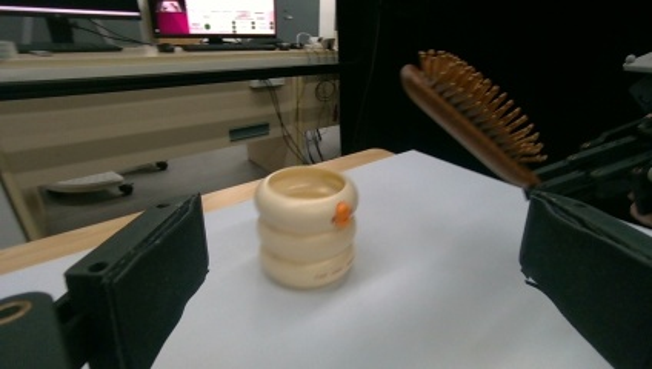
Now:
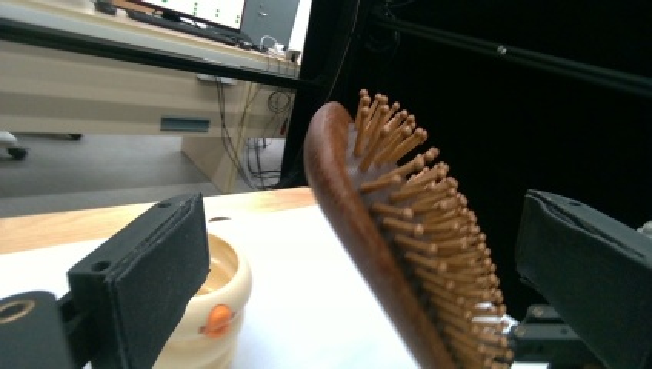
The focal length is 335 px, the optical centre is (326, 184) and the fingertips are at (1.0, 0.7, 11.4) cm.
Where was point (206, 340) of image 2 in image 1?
[335, 233]
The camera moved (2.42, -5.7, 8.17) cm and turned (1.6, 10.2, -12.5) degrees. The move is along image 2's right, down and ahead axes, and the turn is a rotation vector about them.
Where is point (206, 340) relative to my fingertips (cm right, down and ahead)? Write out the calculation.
In image 1: (335, 233)
Lens distortion: small
Without the rotation = (335, 233) rotated by (-1.6, -10.2, 12.5) degrees = (263, 238)
Shift in y = 238 - 340 = -102 px
Pixels from centre = 238 - 184 = 54 px
Depth = (focal length * move down - pixels from centre * move ahead) / shift = (335 * (-5.7) - 54 * 8.17) / (-102) = (-1909.5 - 441.18) / (-102) = -2350.68 / (-102) = 23.0 cm
Right of the camera = (x - centre x) * depth / focal length = (206 - 326) * 23.0 / 335 = -8.2 cm
Down from the camera = (y - centre y) * depth / focal length = (340 - 184) * 23.0 / 335 = 10.7 cm
From the fingertips = (right, down, depth) - fingertips = (-8.2, 10.7, 23.0) - (1.0, 0.7, 11.4) = (-9.2, 10.0, 11.6) cm
If I closed now, would that point be between the fingertips? no
